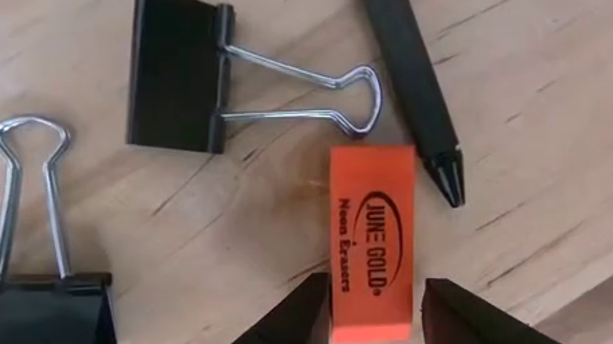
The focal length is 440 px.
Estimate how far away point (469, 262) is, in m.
0.11
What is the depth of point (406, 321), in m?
0.10
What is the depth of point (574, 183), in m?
0.11
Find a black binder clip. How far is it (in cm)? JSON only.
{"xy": [27, 320], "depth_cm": 9.3}
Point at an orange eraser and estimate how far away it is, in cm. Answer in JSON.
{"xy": [371, 168], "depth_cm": 9.4}
